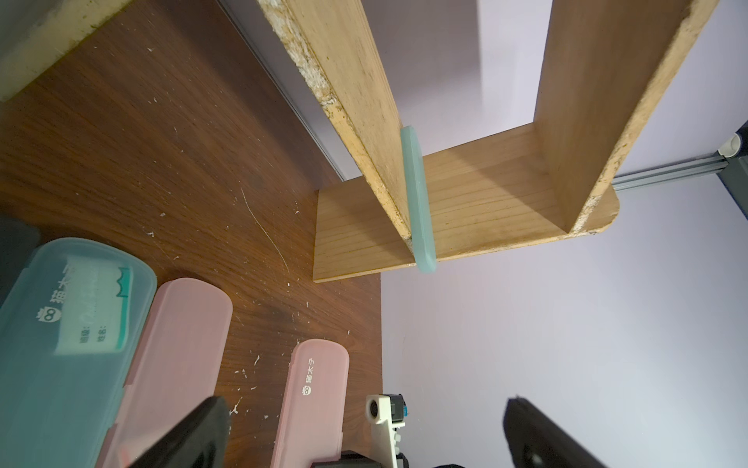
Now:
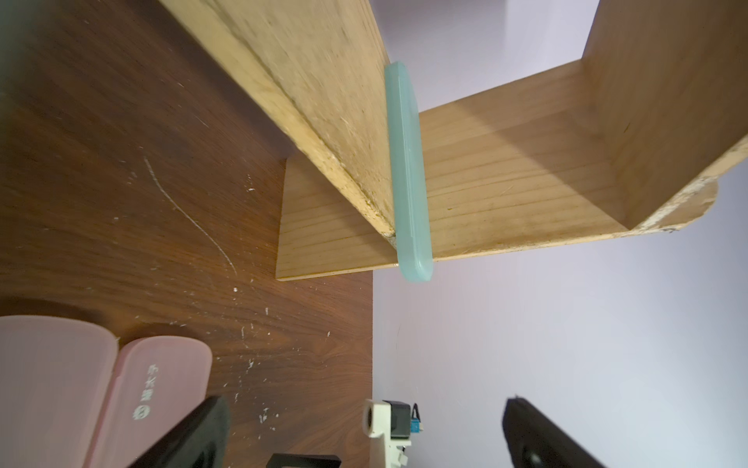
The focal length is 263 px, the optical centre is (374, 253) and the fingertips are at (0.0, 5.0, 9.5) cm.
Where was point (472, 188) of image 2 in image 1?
[462, 208]
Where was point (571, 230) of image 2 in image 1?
[531, 235]
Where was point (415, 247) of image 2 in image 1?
[425, 246]
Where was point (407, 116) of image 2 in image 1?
[416, 159]
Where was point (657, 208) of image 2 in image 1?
[577, 217]
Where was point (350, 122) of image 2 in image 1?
[388, 166]
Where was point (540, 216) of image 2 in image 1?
[509, 226]
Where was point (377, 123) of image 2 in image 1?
[398, 165]
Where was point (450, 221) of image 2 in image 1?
[448, 232]
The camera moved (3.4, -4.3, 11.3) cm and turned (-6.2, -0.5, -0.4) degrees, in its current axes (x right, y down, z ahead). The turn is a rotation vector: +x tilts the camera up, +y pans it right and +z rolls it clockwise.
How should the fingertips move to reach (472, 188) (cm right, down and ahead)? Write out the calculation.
In image 1: (462, 208)
Lens distortion: small
Corrected for the turn = (462, 208) rotated by (6.2, 0.5, 0.4) degrees = (467, 179)
Shift in y = 179 - 188 = -9 px, too small to triangulate
Estimated depth ≈ 30.6 cm
Right of the camera ≈ 11.5 cm
Down from the camera ≈ -7.2 cm
Offset = (right, down, depth) - fingertips = (11.5, -7.2, 30.6) - (0.0, 5.0, 9.5) = (11.5, -12.2, 21.1) cm
Would closing now pinch that exact spot? no
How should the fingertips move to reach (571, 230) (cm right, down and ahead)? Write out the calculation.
In image 1: (531, 235)
Lens distortion: small
Corrected for the turn = (531, 235) rotated by (6.2, 0.5, 0.4) degrees = (536, 207)
Shift in x = 536 - 571 = -35 px
Pixels from centre = 536 - 374 = 162 px
Depth = (focal length * move right - pixels from centre * move ahead) / shift = (263 * 3.4 - 162 * 11.3) / (-35) = (894.2 - 1830.6) / (-35) = -936.4 / (-35) = 26.8 cm
Right of the camera = (x - centre x) * depth / focal length = (571 - 374) * 26.8 / 263 = 20.1 cm
Down from the camera = (y - centre y) * depth / focal length = (230 - 253) * 26.8 / 263 = -2.3 cm
Offset = (right, down, depth) - fingertips = (20.1, -2.3, 26.8) - (0.0, 5.0, 9.5) = (20.1, -7.3, 17.3) cm
Would closing now pinch that exact spot? no
